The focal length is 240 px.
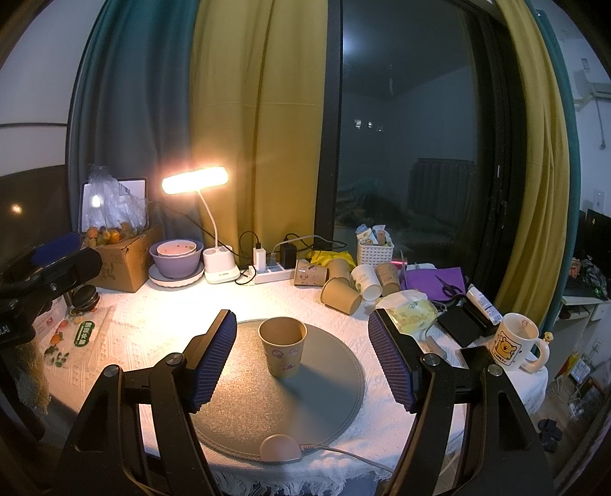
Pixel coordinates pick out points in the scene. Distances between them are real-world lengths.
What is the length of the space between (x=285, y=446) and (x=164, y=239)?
2.309 ft

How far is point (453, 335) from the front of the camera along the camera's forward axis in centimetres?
39.6

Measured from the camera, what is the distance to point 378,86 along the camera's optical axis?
0.796 meters

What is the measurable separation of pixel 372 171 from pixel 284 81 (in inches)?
21.76

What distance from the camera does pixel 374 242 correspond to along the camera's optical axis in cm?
65.4

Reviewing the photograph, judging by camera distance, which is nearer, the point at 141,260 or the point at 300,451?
the point at 300,451

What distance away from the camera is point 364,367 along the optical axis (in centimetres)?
35.9

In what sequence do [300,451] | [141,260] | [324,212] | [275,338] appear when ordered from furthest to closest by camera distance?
[324,212] → [141,260] → [275,338] → [300,451]

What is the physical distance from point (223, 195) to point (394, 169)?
743 millimetres

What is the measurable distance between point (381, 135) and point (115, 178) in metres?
1.021

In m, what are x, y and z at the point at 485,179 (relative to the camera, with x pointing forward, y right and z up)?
(0.823, 0.857, 0.329)

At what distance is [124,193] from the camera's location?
0.534m

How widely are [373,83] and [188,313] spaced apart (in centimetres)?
106.6

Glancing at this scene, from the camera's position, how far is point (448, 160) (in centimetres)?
91.7

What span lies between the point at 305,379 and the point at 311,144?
58.1cm

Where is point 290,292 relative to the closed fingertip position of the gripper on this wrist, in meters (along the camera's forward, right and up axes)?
(0.482, -0.037, -0.076)

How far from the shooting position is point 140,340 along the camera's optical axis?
1.177 feet

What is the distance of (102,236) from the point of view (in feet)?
1.475

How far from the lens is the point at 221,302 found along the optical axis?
1.765ft

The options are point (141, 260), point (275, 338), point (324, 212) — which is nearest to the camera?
point (275, 338)

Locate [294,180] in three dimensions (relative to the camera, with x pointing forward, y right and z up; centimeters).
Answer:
(65.0, -2.4, 19.6)

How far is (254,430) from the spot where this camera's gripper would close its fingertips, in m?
0.236

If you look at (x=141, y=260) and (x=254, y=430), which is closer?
(x=254, y=430)

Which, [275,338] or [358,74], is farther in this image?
[358,74]

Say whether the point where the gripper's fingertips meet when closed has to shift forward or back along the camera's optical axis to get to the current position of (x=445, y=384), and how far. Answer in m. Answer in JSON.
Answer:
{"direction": "back", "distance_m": 0.069}

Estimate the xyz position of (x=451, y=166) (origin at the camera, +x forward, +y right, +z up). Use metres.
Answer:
(0.919, 0.710, 0.398)

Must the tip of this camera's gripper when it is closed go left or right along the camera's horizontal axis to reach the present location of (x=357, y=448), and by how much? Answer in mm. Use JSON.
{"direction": "right", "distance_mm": 68}
